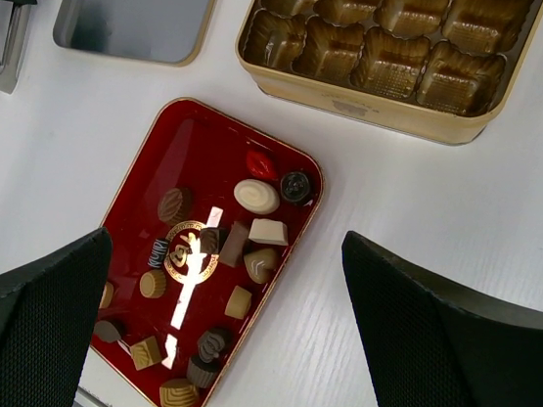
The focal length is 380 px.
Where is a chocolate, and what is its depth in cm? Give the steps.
Location: (294, 184)
Edges: (296, 171), (296, 203)
Size in the image = 203 - 171 = 32 px
Real size ≈ 2.5 cm
Distance from the camera = focal length * real size / size in the image = 380 * 2.5 / 32 = 29.7 cm
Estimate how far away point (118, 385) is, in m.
0.349
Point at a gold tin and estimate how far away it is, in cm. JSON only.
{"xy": [412, 47], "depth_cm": 26.2}
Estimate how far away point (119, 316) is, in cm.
35.5
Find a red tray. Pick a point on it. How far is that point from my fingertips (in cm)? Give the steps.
Where the fingertips would meet: pixel (225, 240), depth ≈ 14.9 cm
Red tray: pixel (195, 148), depth ≈ 34.9 cm
Forward = object depth - fingertip depth = 34.9 - 14.9 = 20.0 cm
Right of the fingertips ≈ -3.1 cm
Down from the fingertips ≈ -6.0 cm
Straight-line distance = sqrt(forward^2 + right^2 + down^2) = sqrt(20.0^2 + (-3.1)^2 + (-6.0)^2) = 21.1 cm
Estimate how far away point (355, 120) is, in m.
0.301
